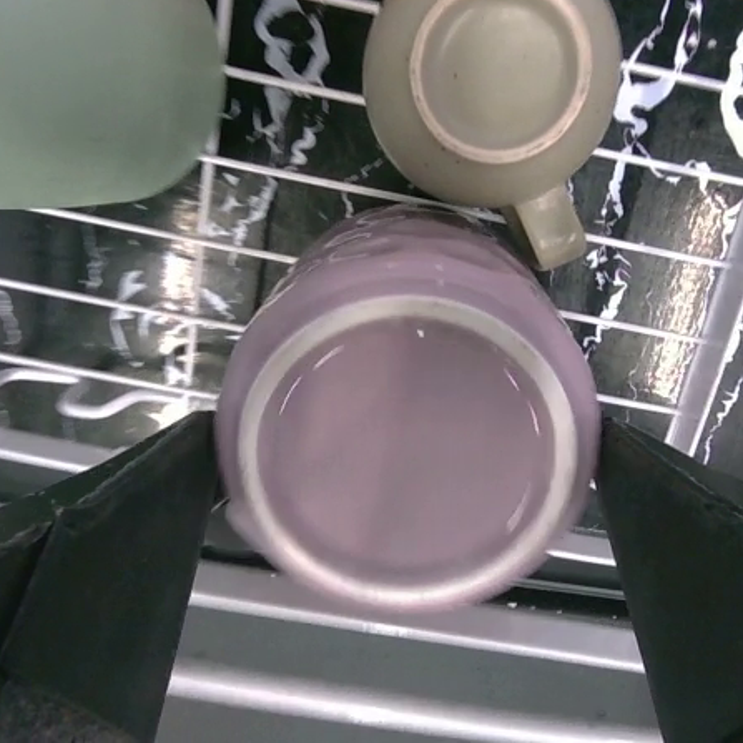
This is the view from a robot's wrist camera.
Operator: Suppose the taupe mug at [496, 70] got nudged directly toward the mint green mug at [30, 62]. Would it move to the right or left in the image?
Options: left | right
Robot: left
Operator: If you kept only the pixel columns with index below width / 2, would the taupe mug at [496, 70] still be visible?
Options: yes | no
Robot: no
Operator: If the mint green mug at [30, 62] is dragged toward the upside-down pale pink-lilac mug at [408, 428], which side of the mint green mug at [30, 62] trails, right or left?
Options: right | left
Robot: left
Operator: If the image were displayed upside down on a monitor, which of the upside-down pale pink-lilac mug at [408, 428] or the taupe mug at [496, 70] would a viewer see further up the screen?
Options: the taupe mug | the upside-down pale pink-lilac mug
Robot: the upside-down pale pink-lilac mug
